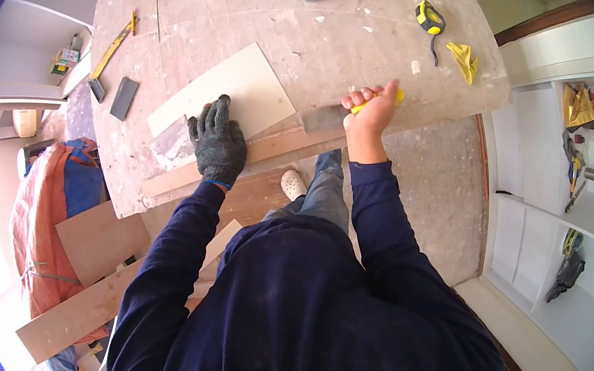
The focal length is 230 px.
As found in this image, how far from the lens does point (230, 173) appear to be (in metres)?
0.413

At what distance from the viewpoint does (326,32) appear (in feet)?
1.360

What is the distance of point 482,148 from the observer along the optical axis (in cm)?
119.0

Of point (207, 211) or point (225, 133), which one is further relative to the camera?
point (225, 133)

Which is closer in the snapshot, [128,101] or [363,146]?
[363,146]

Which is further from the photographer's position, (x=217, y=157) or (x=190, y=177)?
(x=190, y=177)

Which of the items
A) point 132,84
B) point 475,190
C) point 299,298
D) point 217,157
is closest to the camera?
point 299,298

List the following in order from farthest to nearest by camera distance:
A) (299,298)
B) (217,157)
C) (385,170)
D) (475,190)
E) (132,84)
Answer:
(475,190)
(132,84)
(217,157)
(385,170)
(299,298)

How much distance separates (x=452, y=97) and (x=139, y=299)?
0.702m

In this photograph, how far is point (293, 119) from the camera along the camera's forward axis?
1.487 ft

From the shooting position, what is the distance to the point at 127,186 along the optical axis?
19.59 inches

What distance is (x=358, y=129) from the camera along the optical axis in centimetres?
36.1

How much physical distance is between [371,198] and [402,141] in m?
1.027

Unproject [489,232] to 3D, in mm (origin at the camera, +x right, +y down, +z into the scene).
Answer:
(1392, 344, 1203)

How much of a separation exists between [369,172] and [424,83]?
11.08 inches

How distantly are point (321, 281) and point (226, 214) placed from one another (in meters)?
1.161

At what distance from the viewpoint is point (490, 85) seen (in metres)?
0.409

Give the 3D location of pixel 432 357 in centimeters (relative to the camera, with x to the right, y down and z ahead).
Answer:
(11.8, 15.5, 13.4)

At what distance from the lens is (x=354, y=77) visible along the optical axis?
1.419 feet

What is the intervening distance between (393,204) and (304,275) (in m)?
0.190

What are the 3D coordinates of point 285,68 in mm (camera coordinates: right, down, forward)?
(-27, -244, 433)

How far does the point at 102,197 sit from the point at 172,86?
1.241 metres

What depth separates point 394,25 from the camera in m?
0.403
